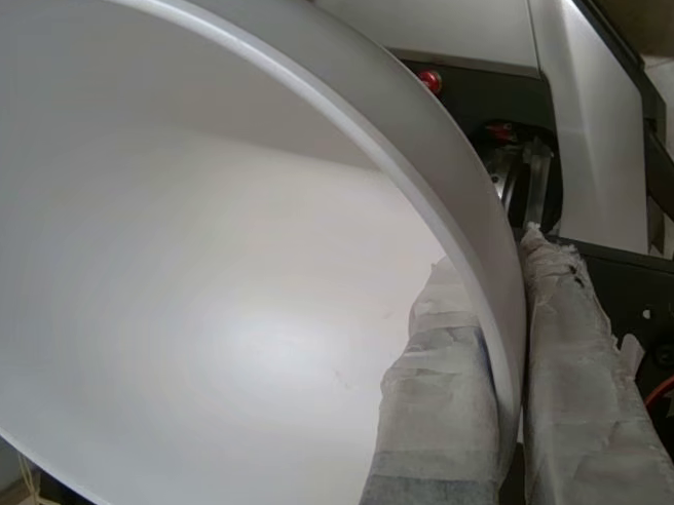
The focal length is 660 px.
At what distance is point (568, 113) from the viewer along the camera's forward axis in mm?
643

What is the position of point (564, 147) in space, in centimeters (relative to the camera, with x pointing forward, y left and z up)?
(65.8, -23.3, 10.8)

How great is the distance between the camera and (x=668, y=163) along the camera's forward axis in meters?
0.631

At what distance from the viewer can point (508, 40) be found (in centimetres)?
65.1

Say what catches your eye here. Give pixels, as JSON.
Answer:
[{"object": "white bowl", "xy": [127, 264]}]

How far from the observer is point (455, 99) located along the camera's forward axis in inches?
27.43

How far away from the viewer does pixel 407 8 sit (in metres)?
0.702

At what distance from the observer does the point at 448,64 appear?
26.81 inches

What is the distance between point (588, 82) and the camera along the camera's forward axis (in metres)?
0.627

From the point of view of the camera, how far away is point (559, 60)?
0.631 meters
